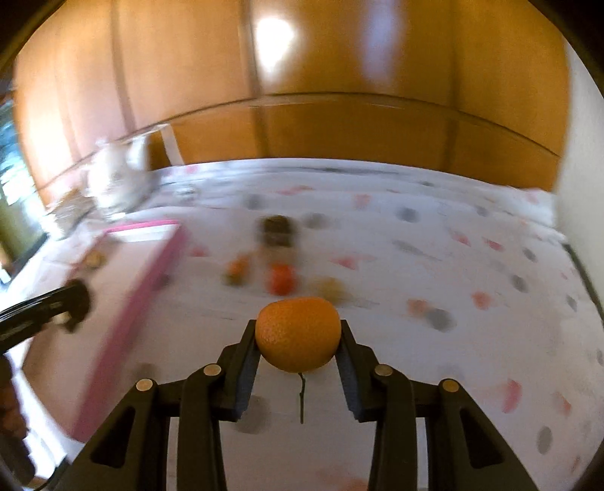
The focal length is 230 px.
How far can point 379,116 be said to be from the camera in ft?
1.16

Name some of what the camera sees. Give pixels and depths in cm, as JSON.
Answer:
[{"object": "tray", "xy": [125, 325], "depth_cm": 17.8}, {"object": "cloth", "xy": [453, 359], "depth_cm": 15.6}, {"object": "orange", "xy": [298, 334], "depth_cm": 9.3}]

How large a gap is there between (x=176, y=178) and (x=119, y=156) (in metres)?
0.16

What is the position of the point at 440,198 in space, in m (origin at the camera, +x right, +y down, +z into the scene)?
(0.217, -0.099, 0.292)

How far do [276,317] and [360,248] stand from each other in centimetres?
19.5

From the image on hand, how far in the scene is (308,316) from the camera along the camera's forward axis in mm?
98

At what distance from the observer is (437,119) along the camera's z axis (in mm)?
322

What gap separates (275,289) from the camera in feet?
0.71

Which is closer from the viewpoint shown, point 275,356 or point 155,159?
point 275,356

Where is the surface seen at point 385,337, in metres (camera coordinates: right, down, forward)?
(0.077, 0.063, 0.184)

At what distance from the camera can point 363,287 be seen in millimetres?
227

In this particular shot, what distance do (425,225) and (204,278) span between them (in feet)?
0.98

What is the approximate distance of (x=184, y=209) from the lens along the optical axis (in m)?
0.34

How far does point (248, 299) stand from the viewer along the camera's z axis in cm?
22.2

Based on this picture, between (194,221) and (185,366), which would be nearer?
(185,366)

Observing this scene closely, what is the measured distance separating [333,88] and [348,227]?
0.28 meters

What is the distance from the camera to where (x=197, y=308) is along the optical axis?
21.4 centimetres

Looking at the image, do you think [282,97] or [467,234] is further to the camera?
[282,97]
